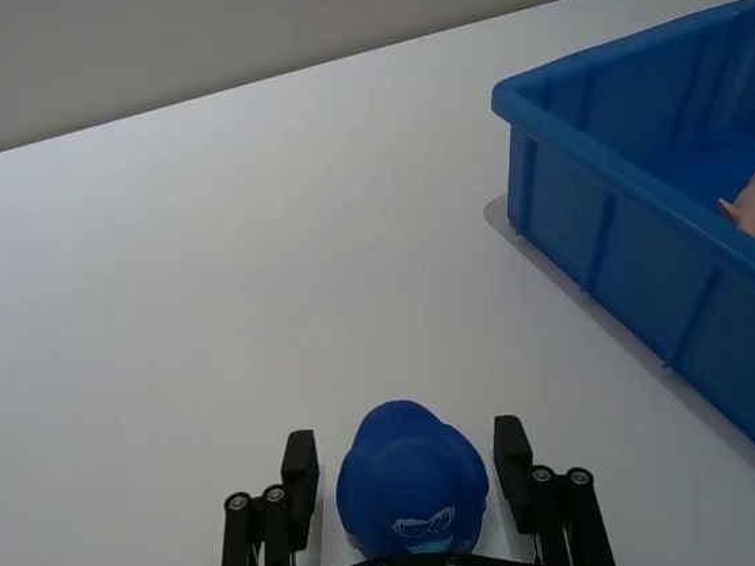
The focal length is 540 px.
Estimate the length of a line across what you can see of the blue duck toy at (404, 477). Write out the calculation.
Actual span ~ 4.3 cm
Opposite edges: (338, 482), (484, 473)
Span in pixels = sqrt((484 - 338)**2 + (482 - 473)**2) = 146 px
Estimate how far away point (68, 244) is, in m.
0.281
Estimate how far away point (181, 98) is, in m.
0.411
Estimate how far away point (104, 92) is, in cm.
38.7
